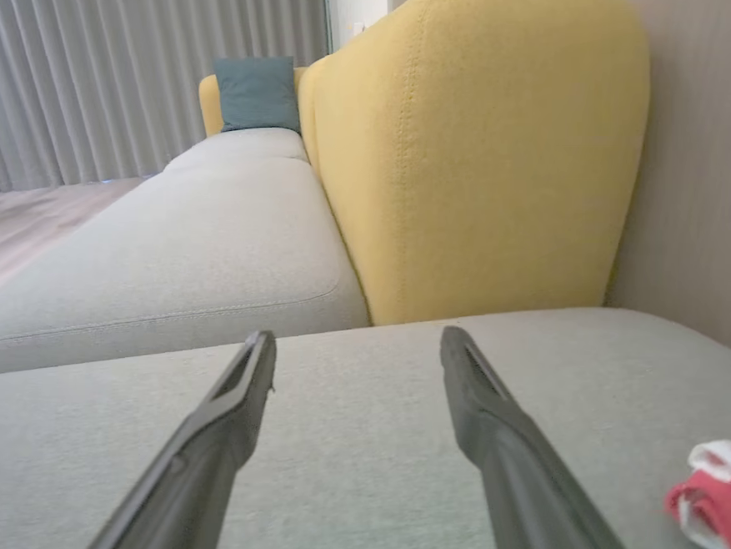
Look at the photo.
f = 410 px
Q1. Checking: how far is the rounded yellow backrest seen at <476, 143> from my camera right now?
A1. 0.433 m.

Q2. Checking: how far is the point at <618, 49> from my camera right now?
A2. 0.431 m.

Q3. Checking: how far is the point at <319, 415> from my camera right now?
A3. 0.268 m.

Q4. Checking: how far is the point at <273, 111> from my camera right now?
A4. 2.478 m.

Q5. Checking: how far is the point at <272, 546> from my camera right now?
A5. 0.184 m.

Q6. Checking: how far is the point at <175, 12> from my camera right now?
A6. 3.030 m.

